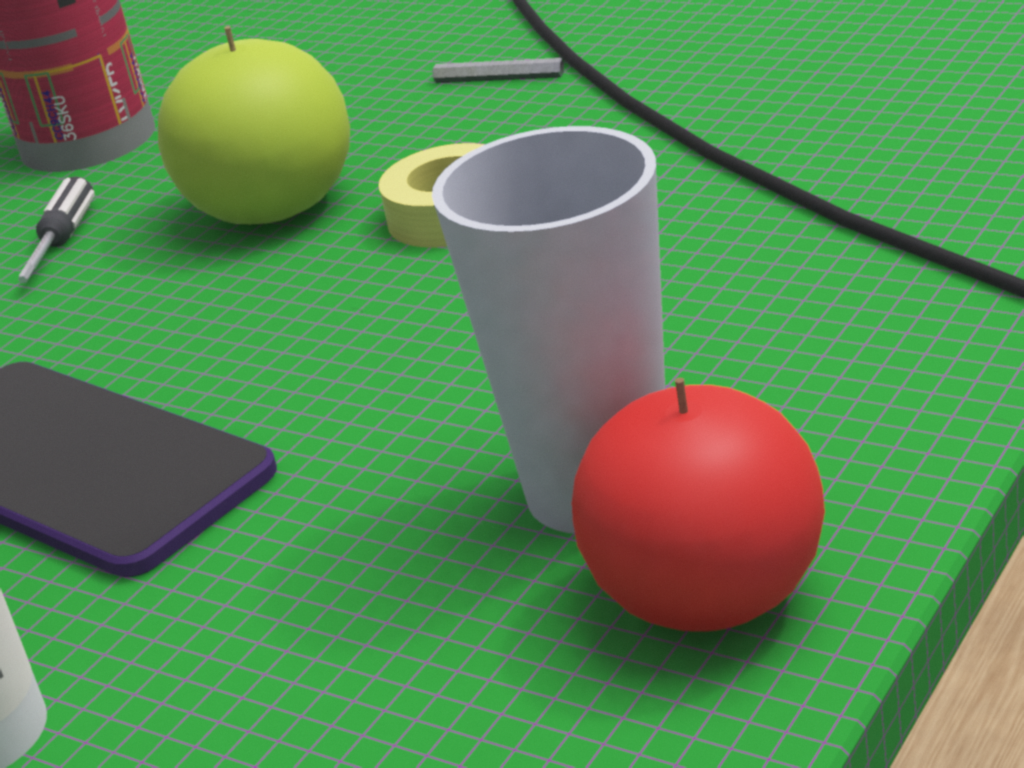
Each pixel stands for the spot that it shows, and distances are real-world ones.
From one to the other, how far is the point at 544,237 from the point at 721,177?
271 mm

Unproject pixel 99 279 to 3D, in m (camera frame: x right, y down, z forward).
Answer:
(-0.172, -0.043, 0.801)

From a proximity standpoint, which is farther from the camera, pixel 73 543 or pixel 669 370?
pixel 669 370

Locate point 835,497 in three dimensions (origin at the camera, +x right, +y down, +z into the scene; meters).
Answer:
(0.099, 0.035, 0.591)

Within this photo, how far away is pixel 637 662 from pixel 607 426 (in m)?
0.067

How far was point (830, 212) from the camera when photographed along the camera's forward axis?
28.93 inches

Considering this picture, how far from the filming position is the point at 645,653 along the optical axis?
54.4 centimetres

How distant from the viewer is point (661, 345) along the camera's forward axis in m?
0.578

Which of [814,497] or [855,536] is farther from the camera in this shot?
[855,536]

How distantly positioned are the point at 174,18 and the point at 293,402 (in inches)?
17.06

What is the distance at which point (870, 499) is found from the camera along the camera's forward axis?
0.587 meters

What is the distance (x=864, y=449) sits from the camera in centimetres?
60.9

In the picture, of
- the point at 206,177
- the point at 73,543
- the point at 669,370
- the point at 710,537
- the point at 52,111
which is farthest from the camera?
the point at 52,111

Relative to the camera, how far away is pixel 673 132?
818 millimetres

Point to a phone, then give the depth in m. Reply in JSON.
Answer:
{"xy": [114, 471], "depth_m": 0.656}

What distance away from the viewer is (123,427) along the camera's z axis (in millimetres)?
680

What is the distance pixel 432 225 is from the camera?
2.525 feet

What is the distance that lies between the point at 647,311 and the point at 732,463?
0.222 feet
